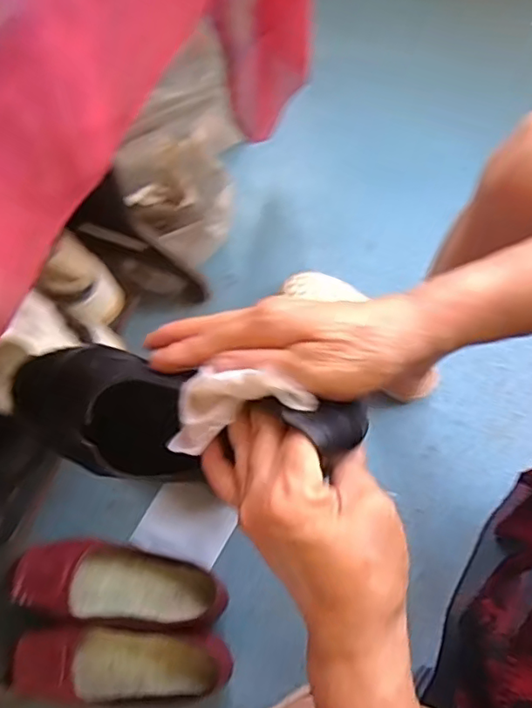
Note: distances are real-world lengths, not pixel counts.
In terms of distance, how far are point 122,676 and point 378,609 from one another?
488 mm

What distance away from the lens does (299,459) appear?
0.870 ft

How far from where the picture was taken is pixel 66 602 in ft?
2.06

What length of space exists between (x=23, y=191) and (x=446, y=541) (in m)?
0.62

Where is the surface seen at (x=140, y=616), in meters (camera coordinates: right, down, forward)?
(-0.139, 0.291, 0.647)

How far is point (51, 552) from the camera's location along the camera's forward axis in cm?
63.4

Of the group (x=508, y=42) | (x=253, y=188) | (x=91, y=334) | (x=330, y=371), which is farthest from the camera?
(x=508, y=42)

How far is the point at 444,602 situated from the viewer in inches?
26.71

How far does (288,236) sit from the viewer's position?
91.2cm

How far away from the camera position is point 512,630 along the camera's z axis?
0.49 metres

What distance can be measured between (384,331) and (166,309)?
1.819 feet

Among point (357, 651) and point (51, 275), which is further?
point (51, 275)

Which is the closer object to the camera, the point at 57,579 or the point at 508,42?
the point at 57,579

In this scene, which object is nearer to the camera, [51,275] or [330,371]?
[330,371]

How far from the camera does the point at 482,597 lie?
21.03 inches

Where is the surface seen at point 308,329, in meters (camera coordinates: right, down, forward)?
(0.021, -0.012, 0.289)

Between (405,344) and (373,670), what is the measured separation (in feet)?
0.48

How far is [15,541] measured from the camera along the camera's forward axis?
0.62 metres

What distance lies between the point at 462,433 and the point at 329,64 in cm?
63.7

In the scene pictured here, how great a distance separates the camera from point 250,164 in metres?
0.89

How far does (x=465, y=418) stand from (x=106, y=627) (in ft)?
1.68

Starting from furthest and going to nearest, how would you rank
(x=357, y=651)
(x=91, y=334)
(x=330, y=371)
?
(x=91, y=334) > (x=330, y=371) > (x=357, y=651)

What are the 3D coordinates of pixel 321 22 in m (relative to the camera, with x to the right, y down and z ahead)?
(0.091, -0.547, 0.973)
